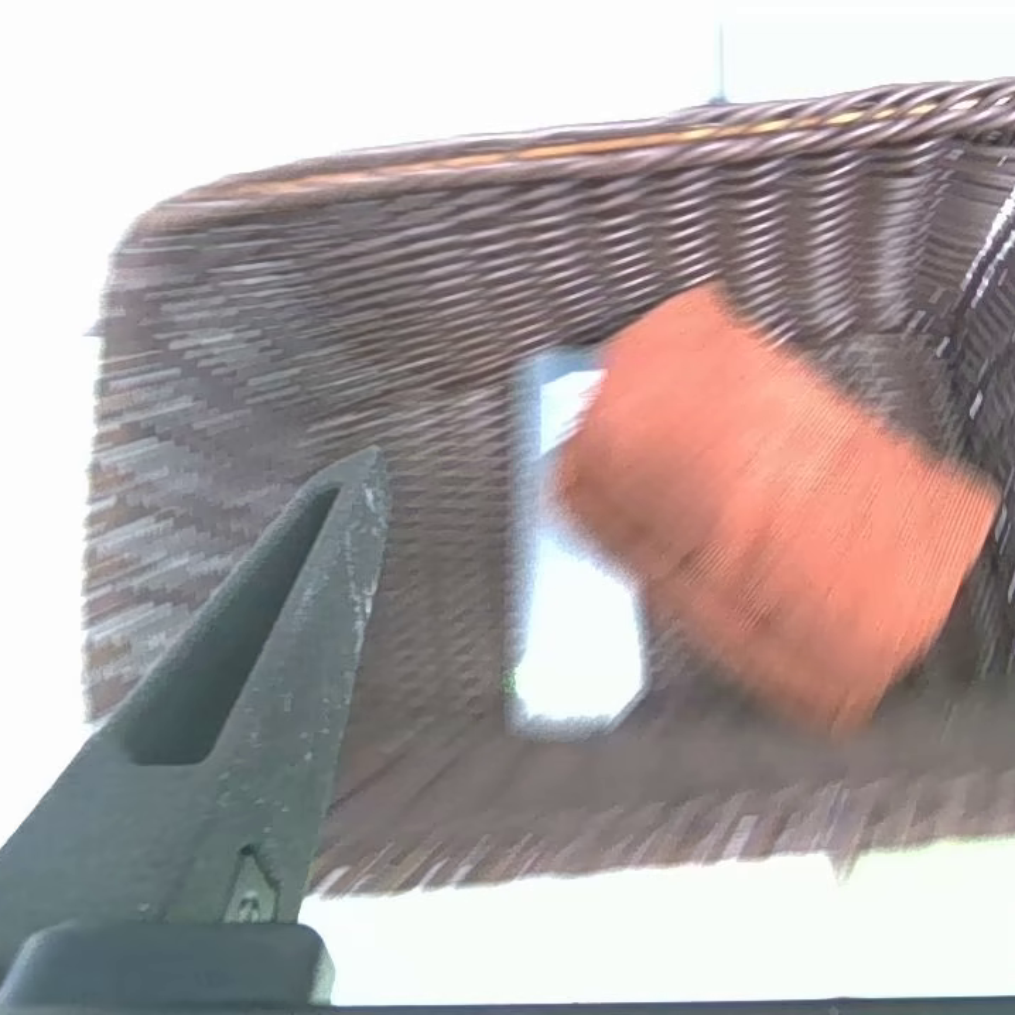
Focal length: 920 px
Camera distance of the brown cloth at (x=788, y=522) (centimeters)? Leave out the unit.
26.0
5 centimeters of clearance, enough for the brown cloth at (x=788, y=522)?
No.
